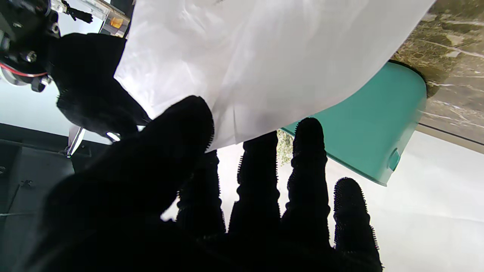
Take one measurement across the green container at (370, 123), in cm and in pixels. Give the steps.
True span ≈ 14.5 cm
Edges: (342, 164), (395, 62)
Span in pixels = √((395 − 342)² + (164 − 62)²) = 115 px
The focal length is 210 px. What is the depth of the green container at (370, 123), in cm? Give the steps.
Depth = focal length × true span ÷ span in pixels = 210 × 14.5 ÷ 115 = 26.5 cm
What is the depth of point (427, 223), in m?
0.437
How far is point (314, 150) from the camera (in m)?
0.128
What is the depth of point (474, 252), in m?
0.379
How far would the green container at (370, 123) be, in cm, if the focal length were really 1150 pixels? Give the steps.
Depth = focal length × true span ÷ span in pixels = 1150 × 14.5 ÷ 115 = 145.0 cm
